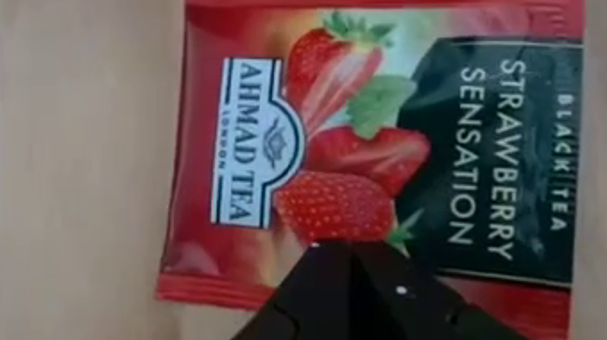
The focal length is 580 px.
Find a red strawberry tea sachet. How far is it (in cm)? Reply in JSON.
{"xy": [369, 133], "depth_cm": 10.0}
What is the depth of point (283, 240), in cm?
10.1
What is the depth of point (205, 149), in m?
0.107
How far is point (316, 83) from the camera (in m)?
0.103
